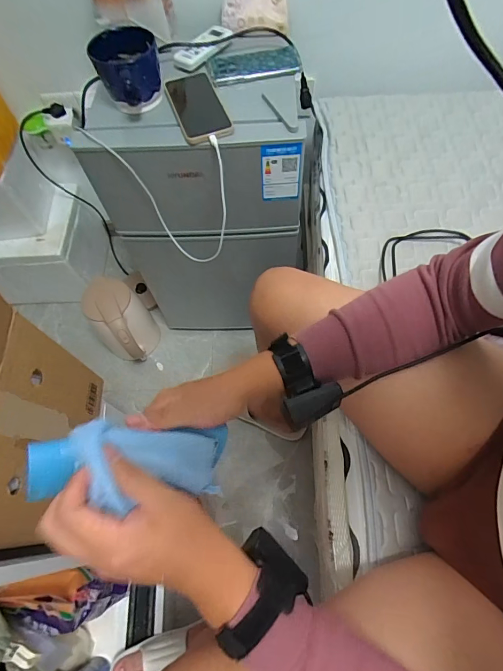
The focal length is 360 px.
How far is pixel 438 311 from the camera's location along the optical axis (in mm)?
399

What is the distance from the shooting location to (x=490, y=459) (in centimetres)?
40.8

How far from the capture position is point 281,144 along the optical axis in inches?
23.44

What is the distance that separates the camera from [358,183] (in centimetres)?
73.3

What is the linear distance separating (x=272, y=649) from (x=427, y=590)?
20.7 cm

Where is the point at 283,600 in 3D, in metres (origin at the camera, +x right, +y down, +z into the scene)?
(0.027, 0.226, 0.297)

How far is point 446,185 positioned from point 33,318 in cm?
129.8

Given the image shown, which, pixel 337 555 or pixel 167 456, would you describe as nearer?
pixel 167 456

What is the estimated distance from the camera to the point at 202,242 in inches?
30.97

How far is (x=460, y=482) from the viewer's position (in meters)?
0.424

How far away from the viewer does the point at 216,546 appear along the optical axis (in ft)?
0.987

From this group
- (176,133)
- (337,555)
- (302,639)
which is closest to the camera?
(302,639)

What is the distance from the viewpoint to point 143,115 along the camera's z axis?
638 millimetres

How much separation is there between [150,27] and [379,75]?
2.378 ft

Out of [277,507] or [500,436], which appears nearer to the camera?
[500,436]

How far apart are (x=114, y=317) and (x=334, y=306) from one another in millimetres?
646

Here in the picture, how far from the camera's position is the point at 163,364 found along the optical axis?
1120mm

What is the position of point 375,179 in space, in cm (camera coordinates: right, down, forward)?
(24.8, -30.9, 73.4)

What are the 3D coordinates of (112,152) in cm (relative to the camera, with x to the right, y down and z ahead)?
(-22.5, -29.4, 60.6)

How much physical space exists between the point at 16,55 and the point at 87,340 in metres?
0.728

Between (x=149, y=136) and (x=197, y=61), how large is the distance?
8.39 inches

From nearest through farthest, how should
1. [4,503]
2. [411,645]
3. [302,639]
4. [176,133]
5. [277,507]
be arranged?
[302,639], [411,645], [4,503], [176,133], [277,507]

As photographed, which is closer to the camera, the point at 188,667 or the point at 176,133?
the point at 188,667
